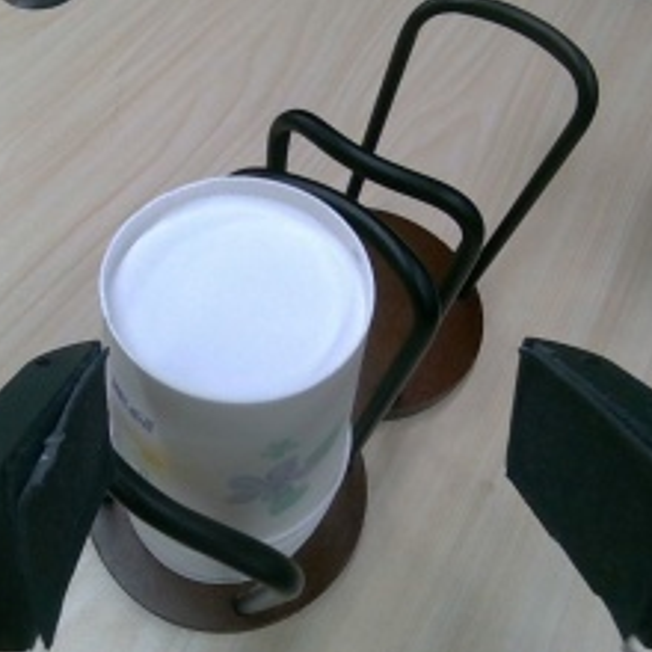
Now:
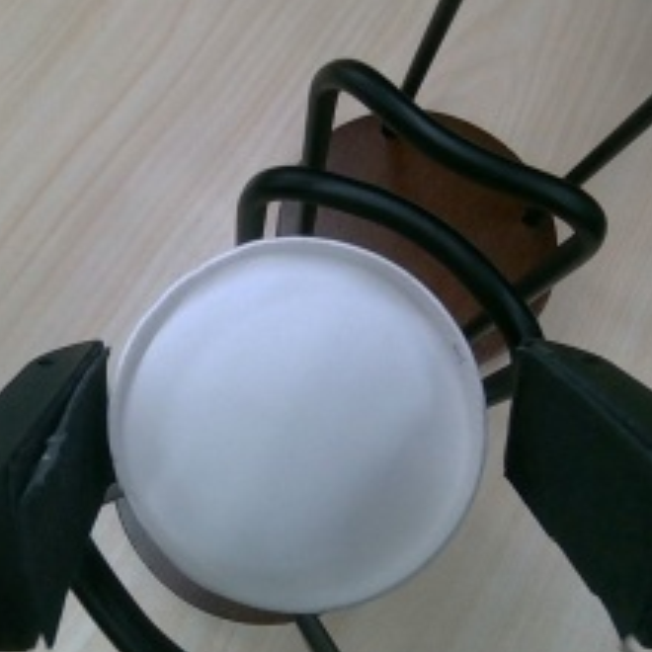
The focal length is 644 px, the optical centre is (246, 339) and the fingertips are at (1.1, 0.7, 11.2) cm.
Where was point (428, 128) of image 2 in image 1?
[359, 153]
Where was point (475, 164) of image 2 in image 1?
[391, 176]
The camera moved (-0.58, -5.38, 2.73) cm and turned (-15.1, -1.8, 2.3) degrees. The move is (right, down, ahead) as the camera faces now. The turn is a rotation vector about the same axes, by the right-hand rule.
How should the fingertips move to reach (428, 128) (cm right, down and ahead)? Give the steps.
Same point in image 1: (359, 153)
Lens distortion: small
Without the rotation = (359, 153) rotated by (15.1, 1.8, -2.3) degrees = (383, -59)
Disparity in y = -59 - 128 = -187 px
Pixels from centre = -59 - 339 = -398 px
Depth = (focal length * move down - pixels from centre * move ahead) / disparity = (644 * (-5.38) - (-398) * 2.73) / (-187) = (-3464.72 - (-1086.54)) / (-187) = -2378.18 / (-187) = 12.7 cm
Right of the camera = (x - centre x) * depth / focal length = (428 - 246) * 12.7 / 644 = 3.6 cm
Down from the camera = (y - centre y) * depth / focal length = (128 - 339) * 12.7 / 644 = -4.2 cm
Offset = (right, down, depth) - fingertips = (3.6, -4.2, 12.7) - (1.1, 0.7, 11.2) = (2.5, -4.9, 1.5) cm
Is that point where the fingertips would close? no
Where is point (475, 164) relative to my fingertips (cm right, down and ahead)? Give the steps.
Same point in image 1: (391, 176)
Lens distortion: small
Without the rotation = (391, 176) rotated by (15.1, 1.8, -2.3) degrees = (419, -32)
Disparity in y = -32 - 164 = -196 px
Pixels from centre = -32 - 339 = -371 px
Depth = (focal length * move down - pixels from centre * move ahead) / disparity = (644 * (-5.38) - (-371) * 2.73) / (-196) = (-3464.72 - (-1012.83)) / (-196) = -2451.89 / (-196) = 12.5 cm
Right of the camera = (x - centre x) * depth / focal length = (475 - 246) * 12.5 / 644 = 4.4 cm
Down from the camera = (y - centre y) * depth / focal length = (164 - 339) * 12.5 / 644 = -3.4 cm
Offset = (right, down, depth) - fingertips = (4.4, -3.4, 12.5) - (1.1, 0.7, 11.2) = (3.3, -4.1, 1.3) cm
Is that point where the fingertips would close? no
